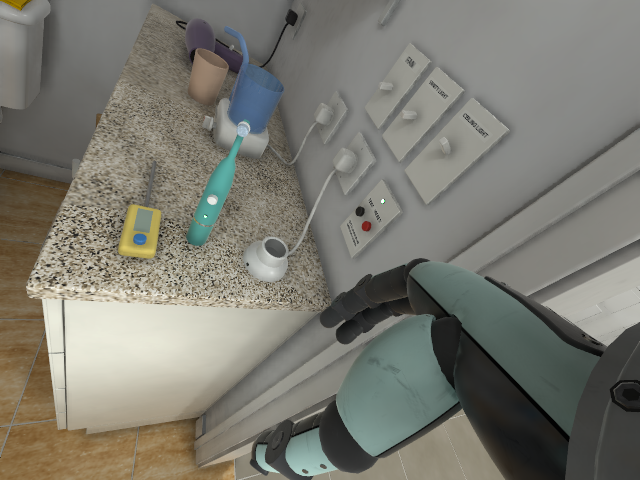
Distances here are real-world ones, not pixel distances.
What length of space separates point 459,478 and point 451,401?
1.908m

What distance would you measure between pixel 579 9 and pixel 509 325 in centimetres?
37.4

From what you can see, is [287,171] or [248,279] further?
[287,171]

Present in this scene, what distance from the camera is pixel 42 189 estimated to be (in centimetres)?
120.7

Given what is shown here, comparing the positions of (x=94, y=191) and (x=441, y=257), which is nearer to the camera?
(x=441, y=257)

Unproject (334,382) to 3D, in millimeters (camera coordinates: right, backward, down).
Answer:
(23, -443, 223)

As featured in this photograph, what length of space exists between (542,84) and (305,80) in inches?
24.23

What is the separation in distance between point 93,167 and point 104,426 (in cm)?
81.0

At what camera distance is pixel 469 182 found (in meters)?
0.327

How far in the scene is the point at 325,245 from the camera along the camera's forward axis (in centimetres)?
54.7

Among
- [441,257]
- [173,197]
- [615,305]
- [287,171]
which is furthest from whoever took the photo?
[615,305]

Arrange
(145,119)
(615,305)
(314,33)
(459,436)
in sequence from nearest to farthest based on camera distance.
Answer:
(145,119) < (314,33) < (459,436) < (615,305)

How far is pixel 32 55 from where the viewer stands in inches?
32.47

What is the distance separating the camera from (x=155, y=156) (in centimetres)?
48.6

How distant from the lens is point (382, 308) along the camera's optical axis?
0.160 metres

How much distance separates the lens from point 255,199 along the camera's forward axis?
558 mm

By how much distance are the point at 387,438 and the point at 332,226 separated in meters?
0.474

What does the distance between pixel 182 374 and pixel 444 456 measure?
150.5 cm

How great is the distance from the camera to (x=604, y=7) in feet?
0.825

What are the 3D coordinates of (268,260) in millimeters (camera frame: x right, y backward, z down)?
(-79, -434, 31)

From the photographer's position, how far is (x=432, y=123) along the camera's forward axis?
0.379 meters

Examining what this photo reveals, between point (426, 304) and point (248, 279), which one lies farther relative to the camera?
point (248, 279)

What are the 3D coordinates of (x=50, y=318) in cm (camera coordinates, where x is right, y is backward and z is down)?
(-33.4, -35.1, 9.7)
